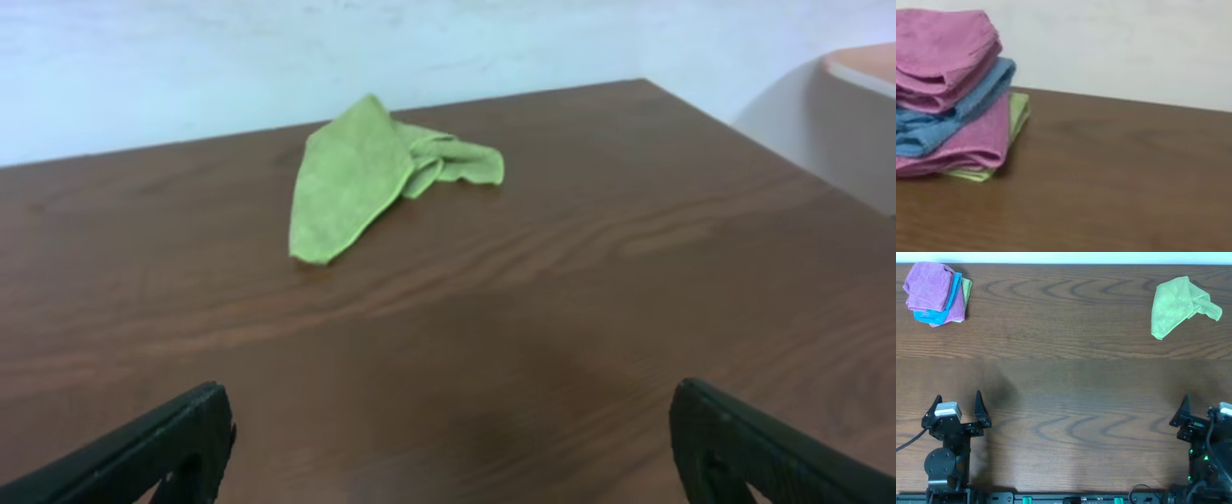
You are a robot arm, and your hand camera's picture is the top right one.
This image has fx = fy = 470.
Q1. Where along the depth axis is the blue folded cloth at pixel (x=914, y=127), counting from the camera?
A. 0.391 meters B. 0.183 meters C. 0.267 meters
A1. A. 0.391 meters

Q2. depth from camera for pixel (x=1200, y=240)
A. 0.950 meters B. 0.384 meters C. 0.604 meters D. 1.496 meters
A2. B. 0.384 meters

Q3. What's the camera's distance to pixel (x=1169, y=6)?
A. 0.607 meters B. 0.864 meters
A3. A. 0.607 meters

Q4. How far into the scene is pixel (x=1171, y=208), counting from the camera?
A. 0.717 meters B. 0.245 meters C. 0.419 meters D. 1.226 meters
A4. C. 0.419 meters

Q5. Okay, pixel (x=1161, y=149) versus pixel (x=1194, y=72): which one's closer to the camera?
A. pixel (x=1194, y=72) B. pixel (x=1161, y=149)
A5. B. pixel (x=1161, y=149)

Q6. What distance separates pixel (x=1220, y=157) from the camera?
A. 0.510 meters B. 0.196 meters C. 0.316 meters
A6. A. 0.510 meters

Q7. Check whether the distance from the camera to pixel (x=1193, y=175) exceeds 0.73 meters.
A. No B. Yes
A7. A. No

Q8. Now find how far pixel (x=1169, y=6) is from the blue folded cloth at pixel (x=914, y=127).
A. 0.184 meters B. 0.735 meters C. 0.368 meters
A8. C. 0.368 meters

